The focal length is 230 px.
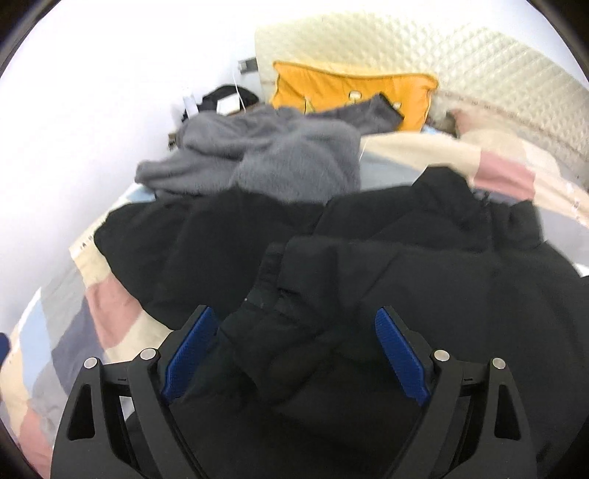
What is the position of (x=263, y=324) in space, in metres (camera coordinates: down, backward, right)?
(0.059, -0.163, -0.022)

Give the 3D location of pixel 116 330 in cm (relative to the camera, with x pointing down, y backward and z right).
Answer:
(12.2, -23.5, -25.4)

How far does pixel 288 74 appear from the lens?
704 millimetres

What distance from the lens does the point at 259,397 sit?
0.497 feet

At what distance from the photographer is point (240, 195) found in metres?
0.25

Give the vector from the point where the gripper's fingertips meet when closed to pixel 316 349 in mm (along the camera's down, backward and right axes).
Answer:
(35, -15, 16)

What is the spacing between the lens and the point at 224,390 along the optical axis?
16.1cm

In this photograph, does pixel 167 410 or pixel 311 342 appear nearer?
pixel 167 410

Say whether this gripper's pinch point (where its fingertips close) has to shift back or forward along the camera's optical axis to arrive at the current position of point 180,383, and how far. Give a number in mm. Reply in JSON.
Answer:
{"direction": "back", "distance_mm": 62}

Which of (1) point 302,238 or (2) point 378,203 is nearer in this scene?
(1) point 302,238

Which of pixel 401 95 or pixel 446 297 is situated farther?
pixel 401 95

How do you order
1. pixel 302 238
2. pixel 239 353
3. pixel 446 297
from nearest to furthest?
pixel 446 297 < pixel 239 353 < pixel 302 238

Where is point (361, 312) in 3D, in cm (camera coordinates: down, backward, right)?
(4.4, -14.1, 4.6)

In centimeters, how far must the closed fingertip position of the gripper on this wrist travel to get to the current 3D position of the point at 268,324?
4.4

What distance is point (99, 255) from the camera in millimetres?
381

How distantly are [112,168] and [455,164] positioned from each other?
132.5 centimetres

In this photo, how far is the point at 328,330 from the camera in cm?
14.7

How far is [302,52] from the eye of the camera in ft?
2.29

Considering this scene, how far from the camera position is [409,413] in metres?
0.10

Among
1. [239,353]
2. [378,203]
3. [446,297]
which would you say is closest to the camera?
[446,297]

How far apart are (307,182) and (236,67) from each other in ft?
3.98

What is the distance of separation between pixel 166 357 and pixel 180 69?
58.00 inches

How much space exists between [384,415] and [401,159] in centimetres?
44.6

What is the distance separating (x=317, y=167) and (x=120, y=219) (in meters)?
0.39

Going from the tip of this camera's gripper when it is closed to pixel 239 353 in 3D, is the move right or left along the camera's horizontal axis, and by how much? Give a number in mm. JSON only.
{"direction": "left", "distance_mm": 41}

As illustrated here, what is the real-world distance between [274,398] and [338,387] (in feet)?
0.15

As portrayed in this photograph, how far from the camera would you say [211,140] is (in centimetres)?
46.0
